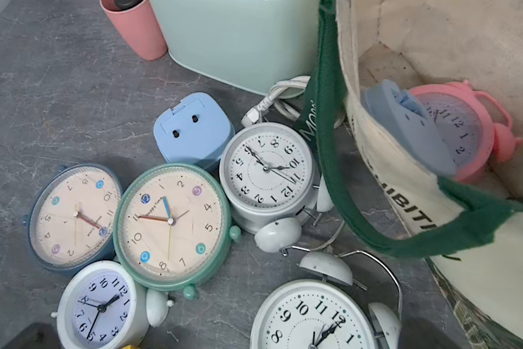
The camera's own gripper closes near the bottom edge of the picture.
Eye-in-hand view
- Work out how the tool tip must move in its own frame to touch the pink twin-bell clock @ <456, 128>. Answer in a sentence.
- Measured from the fingertips in the end effector's frame, the pink twin-bell clock @ <456, 128> lies 23.3 centimeters to the right, 7.7 centimeters down and 27.5 centimeters forward.
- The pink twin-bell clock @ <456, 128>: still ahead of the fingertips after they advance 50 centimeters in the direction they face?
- no
